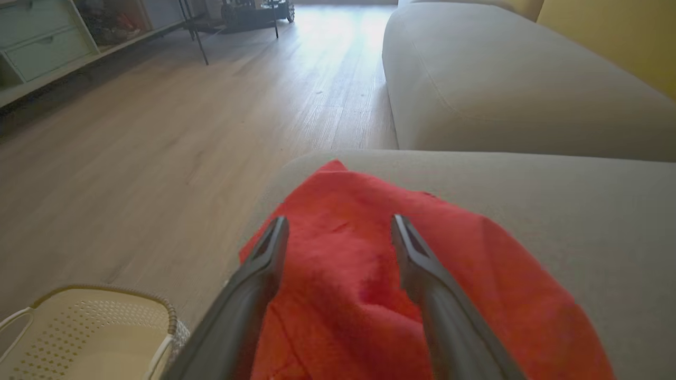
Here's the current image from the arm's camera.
**Question:** Can you tell how much farther the camera is from the spot at pixel (251, 142) than from the pale basket @ (90, 327)?
A. 54.4 centimetres
B. 37.8 centimetres
C. 78.2 centimetres
**Answer:** A.

**Question:** Can you tell how much farther the camera is from the spot at pixel (83, 315) than from the spot at pixel (504, 201)?
A. 31.2 centimetres
B. 22.0 centimetres
**Answer:** B.

**Question:** Can you tell how much farther the camera is from the spot at pixel (146, 22) than from the spot at pixel (552, 123)?
A. 65.9 centimetres
B. 122.0 centimetres
C. 35.6 centimetres
**Answer:** B.

**Question:** Can you tell how much farther the camera is from the spot at pixel (363, 60) than from the wood floor @ (158, 131)?
A. 102.1 centimetres
B. 52.7 centimetres
**Answer:** B.

**Question:** Estimate the camera's range to the spot at pixel (607, 117).
A. 96.2 centimetres
B. 48.5 centimetres
**Answer:** B.

